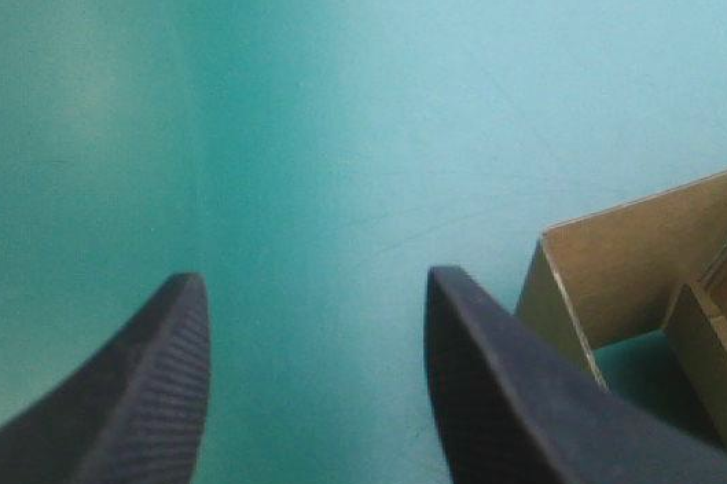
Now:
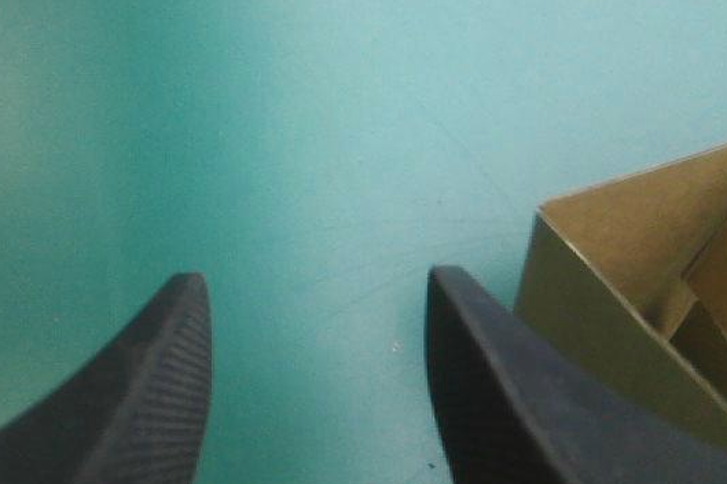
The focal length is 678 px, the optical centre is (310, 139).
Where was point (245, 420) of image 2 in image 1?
[305, 332]
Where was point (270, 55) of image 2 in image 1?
[348, 20]
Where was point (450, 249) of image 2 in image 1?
[501, 202]
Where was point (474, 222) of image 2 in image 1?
[527, 180]
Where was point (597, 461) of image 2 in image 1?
on the gripper
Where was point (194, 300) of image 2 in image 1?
on the gripper
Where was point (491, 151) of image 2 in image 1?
[548, 118]
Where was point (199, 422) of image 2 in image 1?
on the gripper
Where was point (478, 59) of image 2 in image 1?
[543, 34]
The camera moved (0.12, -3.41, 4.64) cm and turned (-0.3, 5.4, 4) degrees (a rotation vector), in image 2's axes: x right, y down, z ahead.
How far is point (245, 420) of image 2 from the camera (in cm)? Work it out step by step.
In image 1: (305, 332)
Lens distortion: small
Corrected for the turn = (305, 332) rotated by (0.3, -5.4, -4) degrees = (254, 331)
Parallax in y = 331 − 420 = -89 px
Pixels from centre = 331 − 139 = 192 px
Depth = (focal length × move down − pixels from centre × move ahead) / parallax = (678 × (-3.41) − 192 × 4.64) / (-89) = (-2311.98 − 890.88) / (-89) = -3202.86 / (-89) = 36.0 cm
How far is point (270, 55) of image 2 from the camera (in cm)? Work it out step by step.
In image 1: (348, 20)
Lens distortion: small
Corrected for the turn = (348, 20) rotated by (0.3, -5.4, -4) degrees = (276, 16)
Parallax in y = 16 − 55 = -39 px
Pixels from centre = 16 − 139 = -123 px
Depth = (focal length × move down − pixels from centre × move ahead) / parallax = (678 × (-3.41) − (-123) × 4.64) / (-39) = (-2311.98 − (-570.72)) / (-39) = -1741.26 / (-39) = 44.6 cm
